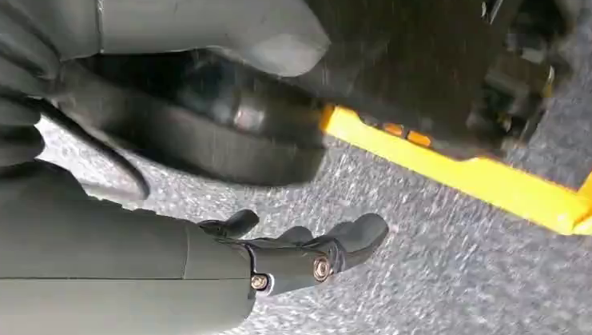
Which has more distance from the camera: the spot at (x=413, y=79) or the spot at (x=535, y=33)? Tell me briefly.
The spot at (x=535, y=33) is the more distant one.
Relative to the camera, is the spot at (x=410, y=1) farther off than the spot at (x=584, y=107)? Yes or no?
No
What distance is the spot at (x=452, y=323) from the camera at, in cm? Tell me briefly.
61.9 cm, roughly.
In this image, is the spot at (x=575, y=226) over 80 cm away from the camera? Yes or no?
No
